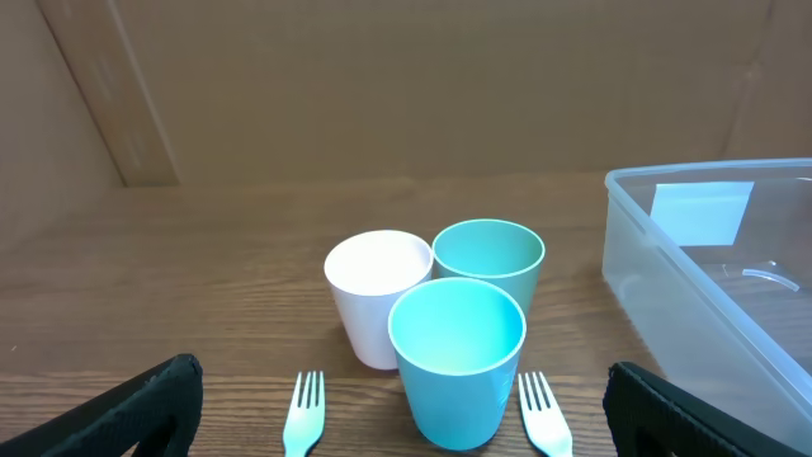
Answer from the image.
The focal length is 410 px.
How big is the gap between the gripper tips and the teal fork @ (x=306, y=414)? Give it in centimetres. Answer in a sentence. -> From the fingertips, the distance to the teal fork @ (x=306, y=414) comes to 21 cm.
